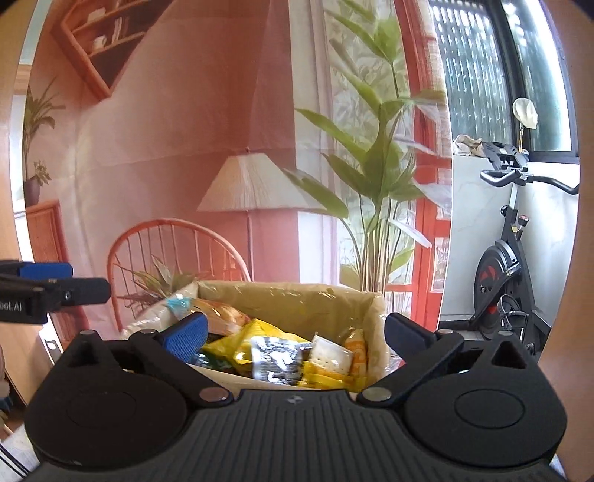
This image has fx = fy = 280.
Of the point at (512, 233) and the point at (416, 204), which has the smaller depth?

the point at (416, 204)

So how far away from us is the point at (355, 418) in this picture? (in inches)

1.9 in

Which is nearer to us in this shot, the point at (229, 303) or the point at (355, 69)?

the point at (229, 303)

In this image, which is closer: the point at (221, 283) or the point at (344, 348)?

the point at (344, 348)

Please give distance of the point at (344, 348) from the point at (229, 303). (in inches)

8.1 in

